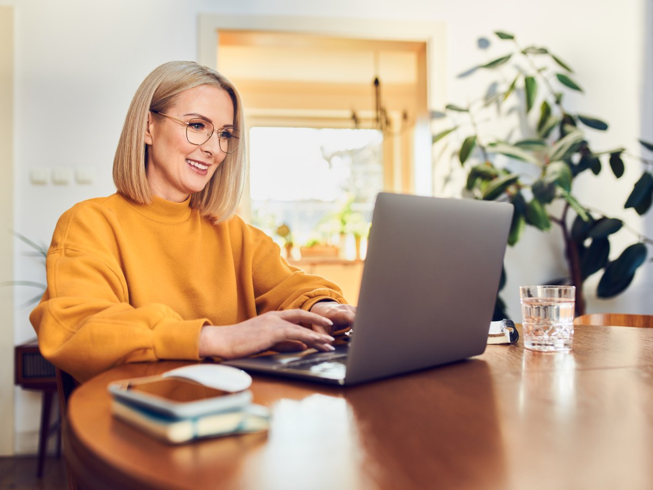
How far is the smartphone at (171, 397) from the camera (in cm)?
62.0
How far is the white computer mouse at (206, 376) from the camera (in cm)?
63.1
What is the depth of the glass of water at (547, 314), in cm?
110.3
